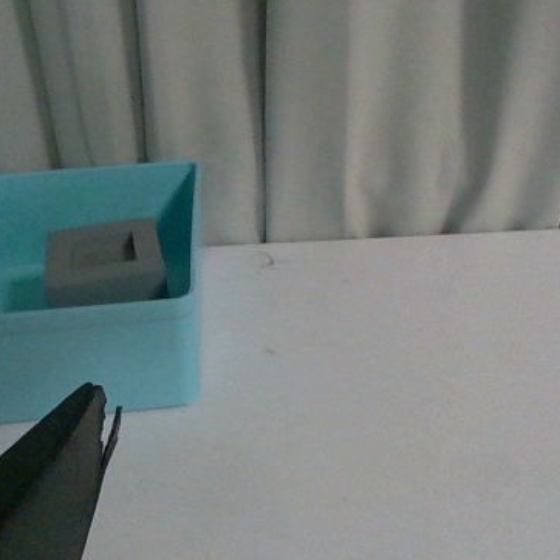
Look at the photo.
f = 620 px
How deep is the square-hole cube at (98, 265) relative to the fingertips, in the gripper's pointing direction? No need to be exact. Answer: Approx. 330 millimeters.
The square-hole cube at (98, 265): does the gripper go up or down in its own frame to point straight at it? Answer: Down.
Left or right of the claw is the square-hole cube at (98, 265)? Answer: Left.
